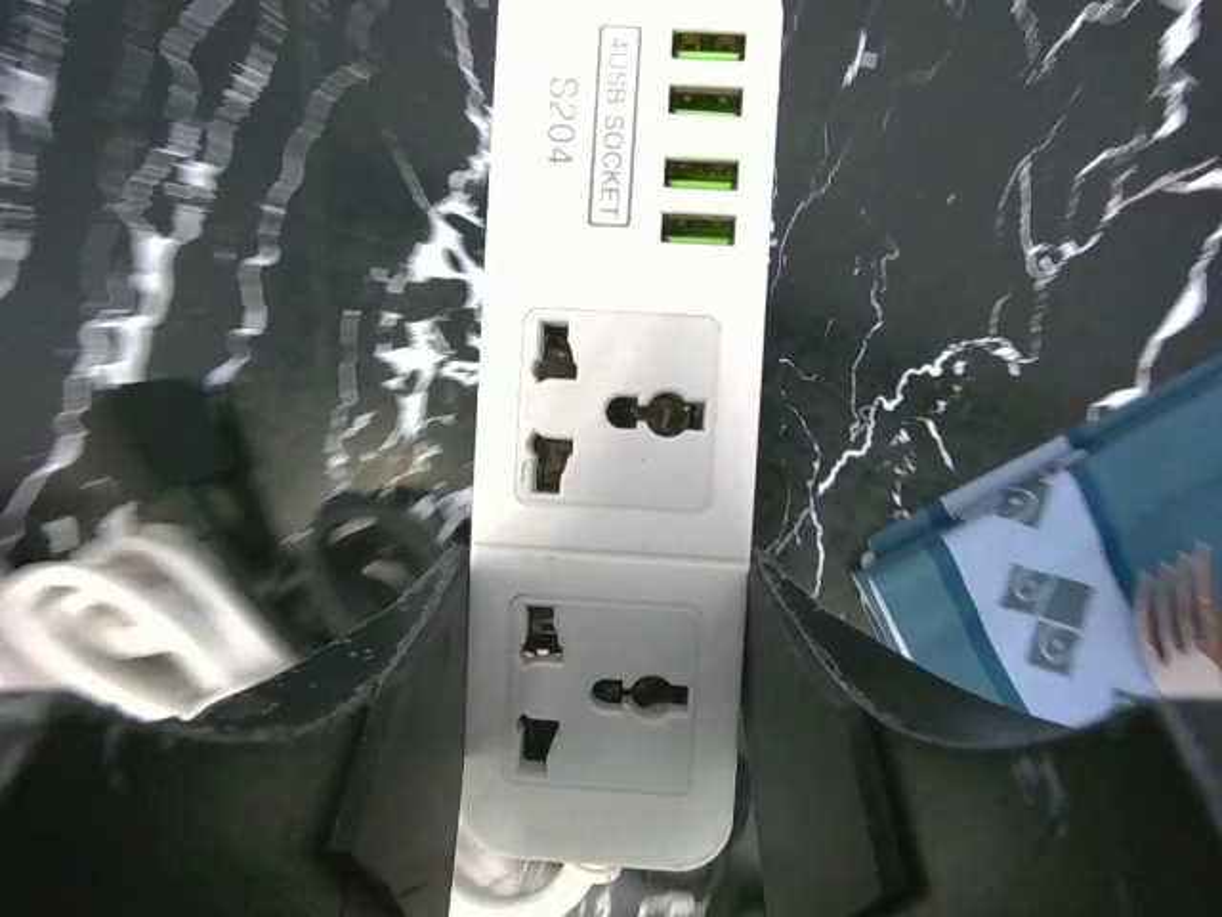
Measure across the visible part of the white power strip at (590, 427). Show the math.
Actual span ~ 4.9 cm
Endpoints: (477, 421), (757, 437)
Span in the image = sqrt((757 - 477)**2 + (437 - 421)**2) = 280 px
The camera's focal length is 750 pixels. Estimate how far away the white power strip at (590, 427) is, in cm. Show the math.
Depth = focal length * actual span / span in the image = 750 * 4.9 / 280 = 13.1 cm
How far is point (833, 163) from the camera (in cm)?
24.2
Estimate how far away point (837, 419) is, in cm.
24.4
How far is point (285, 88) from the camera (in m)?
0.249
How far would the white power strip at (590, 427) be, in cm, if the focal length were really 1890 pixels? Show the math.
Depth = focal length * actual span / span in the image = 1890 * 4.9 / 280 = 33.1 cm
